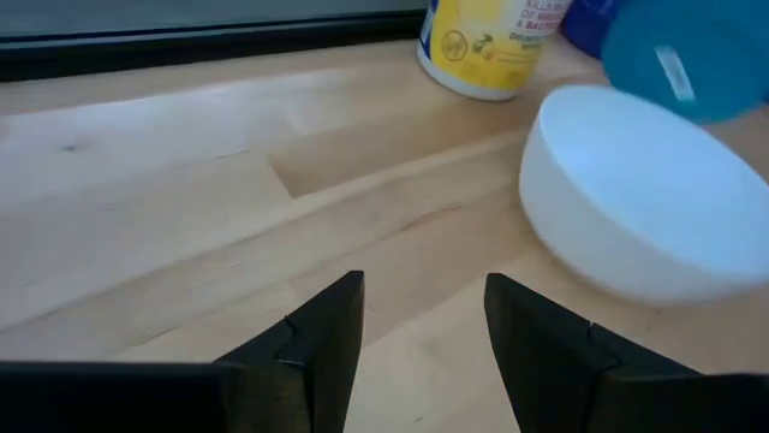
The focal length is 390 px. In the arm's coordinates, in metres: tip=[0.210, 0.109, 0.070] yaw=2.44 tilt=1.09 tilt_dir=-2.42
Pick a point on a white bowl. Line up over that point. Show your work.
White bowl: at (644, 199)
Where the gripper would land: (362, 379)
Error right in the picture ~ 0.169 m
Error up in the picture ~ 0.116 m
Picture right, in the arm's axes = (cos(yaw), sin(yaw)) = (cos(2.44), sin(2.44)) = (-0.764, 0.645)
Picture up, in the arm's axes = (-sin(yaw), cos(yaw)) = (-0.645, -0.764)
Move = error right * picture right + error up * picture up = 0.169 * (-0.764, 0.645) + 0.116 * (-0.645, -0.764) = (-0.204, 0.020) m
Goal = tip + move = (0.210, 0.109) + (-0.204, 0.020) = (0.006, 0.129) m
Length of the move = sqrt((-0.204)**2 + 0.020**2) = 0.205 m
Lined up to begin with (within 0.02 m)? 0.205 >= 0.02, so no
